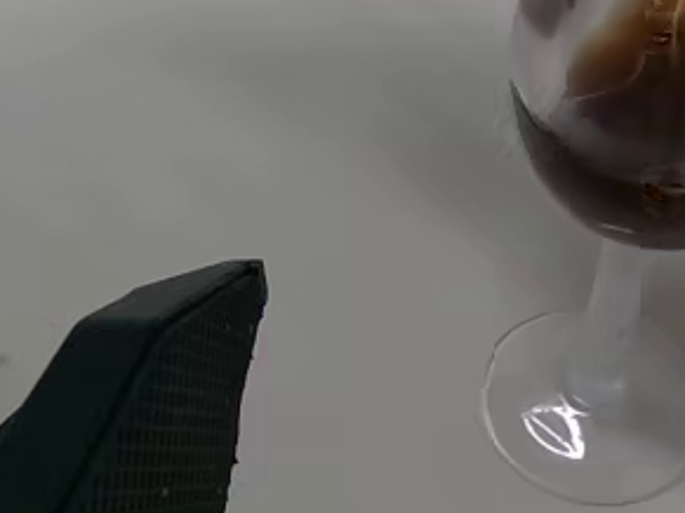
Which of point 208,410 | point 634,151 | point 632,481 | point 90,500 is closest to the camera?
point 90,500

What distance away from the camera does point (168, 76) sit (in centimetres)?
38.6

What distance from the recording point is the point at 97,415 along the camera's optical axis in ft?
0.229

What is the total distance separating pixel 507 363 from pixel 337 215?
8.4 cm

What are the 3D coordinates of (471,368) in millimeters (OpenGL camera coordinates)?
(40, -34, -283)

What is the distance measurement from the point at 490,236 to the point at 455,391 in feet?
0.209

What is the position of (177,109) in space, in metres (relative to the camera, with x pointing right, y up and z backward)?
(-0.063, 0.058, -0.372)

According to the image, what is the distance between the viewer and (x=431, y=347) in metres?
0.289

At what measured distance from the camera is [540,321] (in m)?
0.292

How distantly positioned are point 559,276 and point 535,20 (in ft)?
0.473

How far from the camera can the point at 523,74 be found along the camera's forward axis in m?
0.183

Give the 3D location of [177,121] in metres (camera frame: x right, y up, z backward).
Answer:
(-0.062, 0.052, -0.367)

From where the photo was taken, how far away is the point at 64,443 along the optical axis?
0.068 metres

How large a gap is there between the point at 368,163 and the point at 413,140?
2.2cm

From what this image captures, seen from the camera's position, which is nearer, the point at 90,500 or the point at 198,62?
the point at 90,500

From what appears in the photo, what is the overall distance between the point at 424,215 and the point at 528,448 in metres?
0.096

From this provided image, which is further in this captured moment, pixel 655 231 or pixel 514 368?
pixel 514 368

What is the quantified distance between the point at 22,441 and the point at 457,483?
204 mm

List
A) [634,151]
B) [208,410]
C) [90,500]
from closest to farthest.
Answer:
[90,500] → [208,410] → [634,151]

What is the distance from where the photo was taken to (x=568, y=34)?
166mm

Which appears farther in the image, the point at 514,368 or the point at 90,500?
the point at 514,368

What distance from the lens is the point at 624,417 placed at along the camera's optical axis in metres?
0.268

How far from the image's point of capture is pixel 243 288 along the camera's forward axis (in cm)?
9.8
